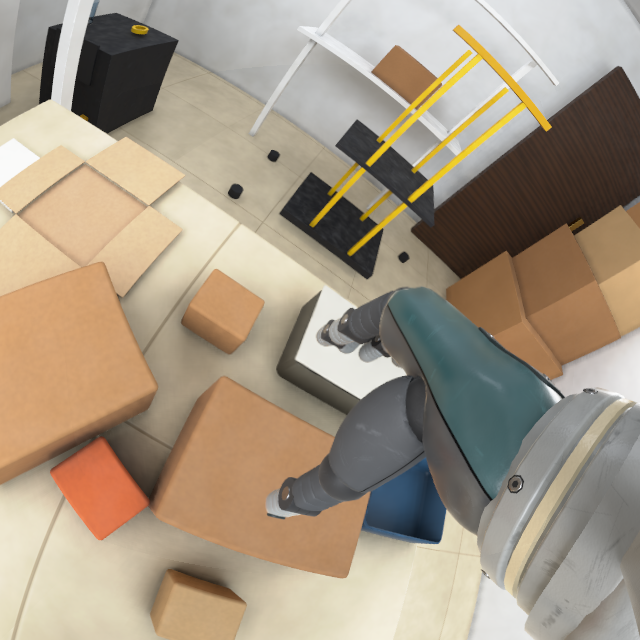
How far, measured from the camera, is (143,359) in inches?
8.83

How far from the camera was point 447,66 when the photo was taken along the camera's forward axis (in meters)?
1.66

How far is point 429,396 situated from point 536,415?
0.03 m

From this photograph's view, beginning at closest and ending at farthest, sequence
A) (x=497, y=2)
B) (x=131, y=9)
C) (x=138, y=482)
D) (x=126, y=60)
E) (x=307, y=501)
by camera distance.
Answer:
(x=307, y=501) → (x=138, y=482) → (x=126, y=60) → (x=497, y=2) → (x=131, y=9)

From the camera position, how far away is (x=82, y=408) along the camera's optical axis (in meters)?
0.18

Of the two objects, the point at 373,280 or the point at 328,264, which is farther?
the point at 373,280

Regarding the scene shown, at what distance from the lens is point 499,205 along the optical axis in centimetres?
212.2

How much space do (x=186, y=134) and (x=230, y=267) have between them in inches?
67.17

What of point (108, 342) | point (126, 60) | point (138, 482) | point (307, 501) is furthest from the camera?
point (126, 60)

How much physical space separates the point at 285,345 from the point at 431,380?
33.5 centimetres

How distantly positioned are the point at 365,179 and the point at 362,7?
1428 millimetres

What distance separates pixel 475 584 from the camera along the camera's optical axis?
1367 mm

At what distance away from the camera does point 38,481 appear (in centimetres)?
19.0

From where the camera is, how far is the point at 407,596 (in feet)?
3.71

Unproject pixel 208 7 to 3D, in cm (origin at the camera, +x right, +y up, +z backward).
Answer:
(-87.8, 246.1, -161.0)

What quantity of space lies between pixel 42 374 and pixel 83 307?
0.206 ft

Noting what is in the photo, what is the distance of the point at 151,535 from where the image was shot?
23.1cm

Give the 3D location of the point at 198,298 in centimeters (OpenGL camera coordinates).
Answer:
(-12.4, 2.2, -31.7)

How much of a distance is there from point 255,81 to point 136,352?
2.72 meters

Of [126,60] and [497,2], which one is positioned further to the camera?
[497,2]

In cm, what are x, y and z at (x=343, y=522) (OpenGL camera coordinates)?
(2.1, -18.3, -25.5)

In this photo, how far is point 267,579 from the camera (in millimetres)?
267
